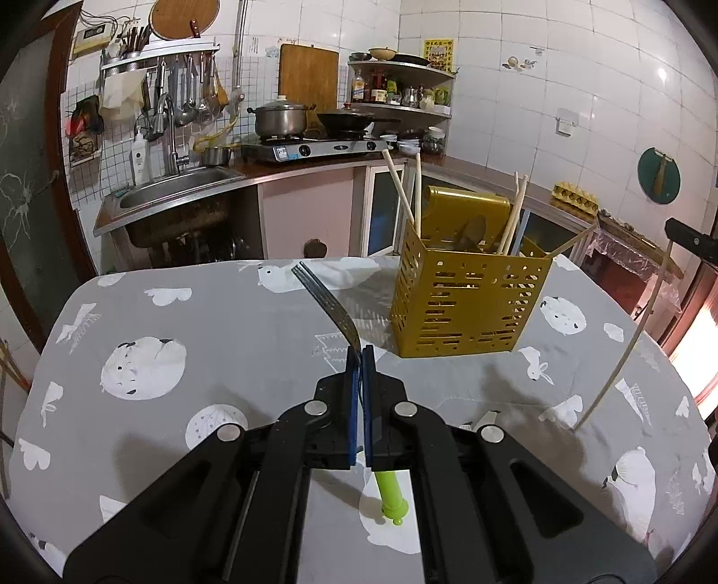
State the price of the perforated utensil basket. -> Can't tell from the photo.
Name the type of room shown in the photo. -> A kitchen.
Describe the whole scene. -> A black gripper holds a fork with a green handle above a table covered with a grey, white-patterned cloth. A gold-coloured perforated basket holding chopsticks and other utensils stands on the table. Behind it are a sink, a gas stove with pots, hanging utensils and corner shelves against white tiled walls.
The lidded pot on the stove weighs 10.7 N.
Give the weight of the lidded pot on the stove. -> 10.7 N.
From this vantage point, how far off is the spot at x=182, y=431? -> about 0.188 metres
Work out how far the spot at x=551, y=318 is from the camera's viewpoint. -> about 0.358 metres
